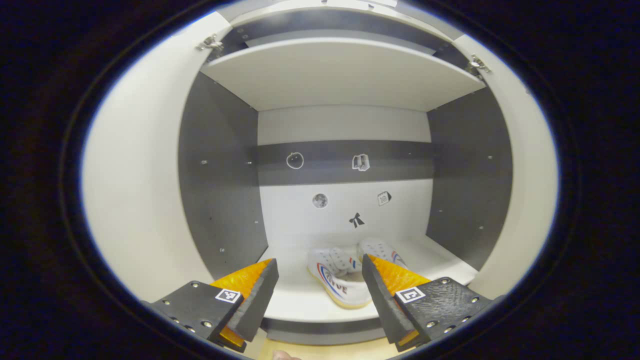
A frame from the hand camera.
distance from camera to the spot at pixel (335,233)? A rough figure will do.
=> 0.37 m
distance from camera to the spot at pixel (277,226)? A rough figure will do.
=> 0.37 m
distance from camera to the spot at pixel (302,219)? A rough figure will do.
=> 0.37 m
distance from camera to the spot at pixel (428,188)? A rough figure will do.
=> 0.34 m
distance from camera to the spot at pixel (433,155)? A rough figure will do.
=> 0.33 m
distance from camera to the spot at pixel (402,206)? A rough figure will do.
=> 0.35 m
